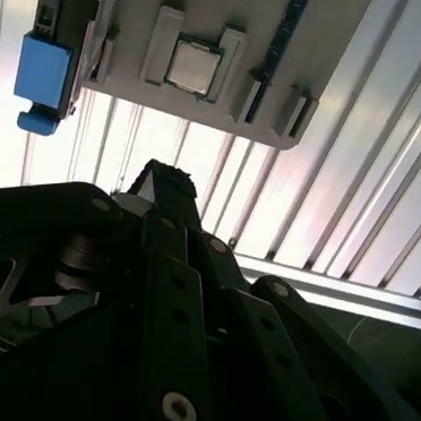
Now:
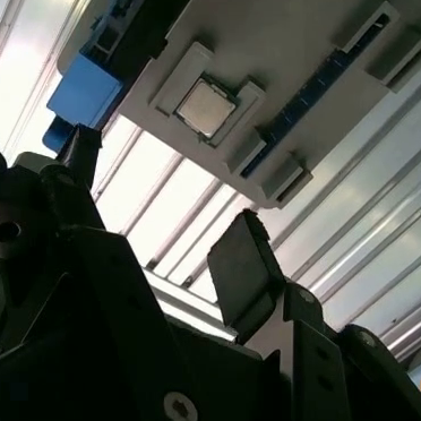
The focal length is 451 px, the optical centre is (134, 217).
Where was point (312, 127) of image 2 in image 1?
[306, 54]
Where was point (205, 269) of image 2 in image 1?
[243, 226]
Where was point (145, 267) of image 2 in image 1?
hidden
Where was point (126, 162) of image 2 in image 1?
[136, 142]
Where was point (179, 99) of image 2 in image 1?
[165, 66]
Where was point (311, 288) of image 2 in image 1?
[360, 219]
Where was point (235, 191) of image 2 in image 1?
[250, 141]
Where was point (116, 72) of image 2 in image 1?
[62, 44]
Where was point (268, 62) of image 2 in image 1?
[241, 4]
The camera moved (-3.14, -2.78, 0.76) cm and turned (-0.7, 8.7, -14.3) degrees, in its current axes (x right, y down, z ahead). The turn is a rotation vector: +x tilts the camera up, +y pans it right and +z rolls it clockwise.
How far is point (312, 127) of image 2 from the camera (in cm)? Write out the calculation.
Same point in image 1: (306, 54)
Lens distortion: small
Corrected for the turn = (306, 54) rotated by (0.7, -8.7, 14.3) degrees = (266, 93)
Shift in x = 266 − 312 = -46 px
Pixels from centre = 266 − 134 = 132 px
Depth = (focal length × move right − pixels from centre × move ahead) / shift = (451 × (-3.14) − 132 × 0.76) / (-46) = (-1416.14 − 100.32) / (-46) = -1516.46 / (-46) = 33.0 cm
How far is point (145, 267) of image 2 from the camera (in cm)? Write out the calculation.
Same point in image 1: hidden, so can't triangulate
Depth ≈ 42.6 cm
